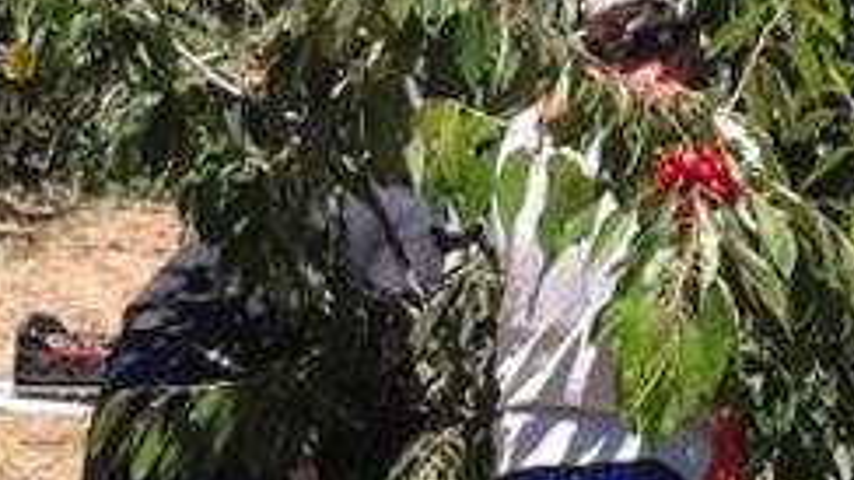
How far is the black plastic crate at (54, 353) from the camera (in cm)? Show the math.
Endpoints: (12, 348), (108, 348)
True size ≈ 36.7 cm
Apparent size = 108 - 12 = 96 px
Focal length ≈ 2150 px
Distance = focal length × true size / apparent size = 2150 × 36.7 / 96 = 821.9 cm
